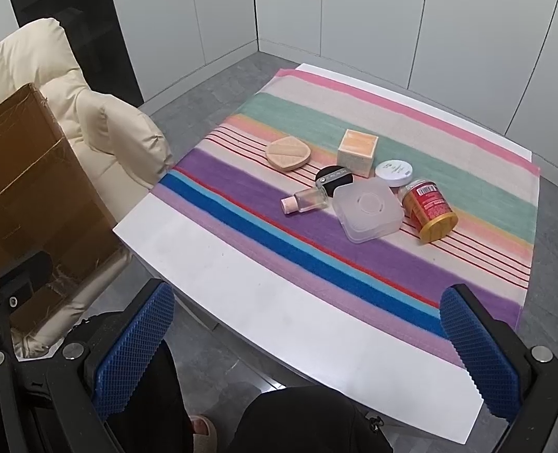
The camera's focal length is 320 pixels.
The real-world distance between the orange box at (358, 146) and the spot at pixel (148, 261) is approximately 13.3 inches.
The real-world distance between the white table at (283, 332) and the small bottle at (307, 201) is approximately 7.0 inches.
The real-world distance between the red can at (430, 211) and the slipper at (207, 441) is approximately 26.5 inches.
The real-world distance between the striped cloth at (408, 270) and the peach puff case at (287, 154) is approximately 9.7 inches.
The real-world distance between the spot at pixel (166, 236) and the black compact at (334, 179) is approximately 9.9 inches.
The real-world distance between the white jar at (393, 172) and the spot at pixel (256, 318) is approximately 10.9 inches.
The distance from the camera to the peach puff case at (287, 154) comes out to 18.9 inches.
